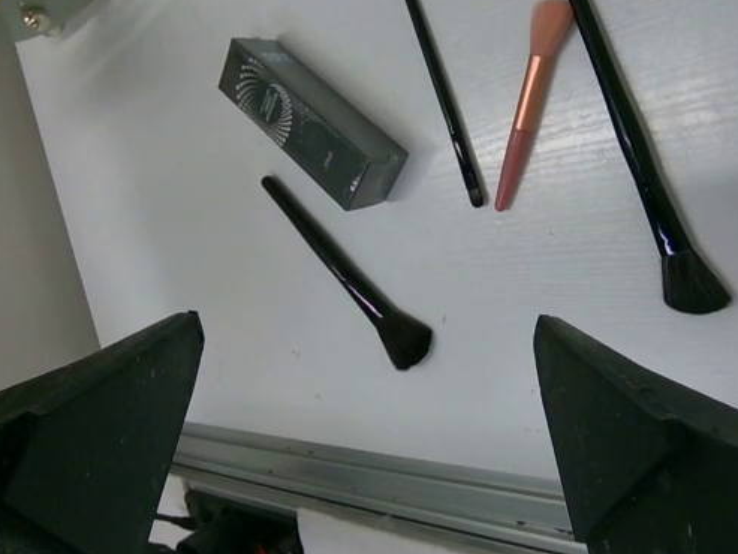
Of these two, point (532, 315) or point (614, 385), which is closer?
point (614, 385)

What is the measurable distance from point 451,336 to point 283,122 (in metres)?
0.181

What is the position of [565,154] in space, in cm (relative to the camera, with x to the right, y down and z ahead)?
(10.6, -6.6, 31.2)

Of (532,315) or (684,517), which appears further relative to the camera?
(532,315)

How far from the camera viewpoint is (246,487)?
0.621 meters

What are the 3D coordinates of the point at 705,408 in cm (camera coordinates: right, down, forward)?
(5.0, 2.0, 8.6)

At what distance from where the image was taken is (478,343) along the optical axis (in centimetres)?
38.2

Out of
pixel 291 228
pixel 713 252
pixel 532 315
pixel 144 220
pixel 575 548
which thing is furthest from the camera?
pixel 144 220

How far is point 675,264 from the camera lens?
0.283 meters

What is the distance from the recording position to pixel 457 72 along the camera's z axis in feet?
1.120

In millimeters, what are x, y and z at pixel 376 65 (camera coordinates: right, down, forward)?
(5, -138, 378)

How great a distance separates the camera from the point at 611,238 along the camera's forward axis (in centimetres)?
30.8

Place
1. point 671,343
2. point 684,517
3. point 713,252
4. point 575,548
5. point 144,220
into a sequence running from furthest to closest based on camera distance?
1. point 144,220
2. point 575,548
3. point 671,343
4. point 713,252
5. point 684,517

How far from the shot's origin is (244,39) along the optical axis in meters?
0.406

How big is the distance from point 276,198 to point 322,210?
1.68 inches

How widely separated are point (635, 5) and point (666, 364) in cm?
18.3

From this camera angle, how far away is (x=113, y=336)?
29.24 inches

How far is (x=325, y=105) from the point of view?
38.1cm

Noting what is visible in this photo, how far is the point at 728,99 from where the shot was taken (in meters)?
0.257

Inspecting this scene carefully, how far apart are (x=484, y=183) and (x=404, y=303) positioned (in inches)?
4.26

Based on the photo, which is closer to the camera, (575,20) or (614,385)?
(614,385)

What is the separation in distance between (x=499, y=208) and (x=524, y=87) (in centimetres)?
7.1

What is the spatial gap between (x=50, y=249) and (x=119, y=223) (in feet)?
0.623
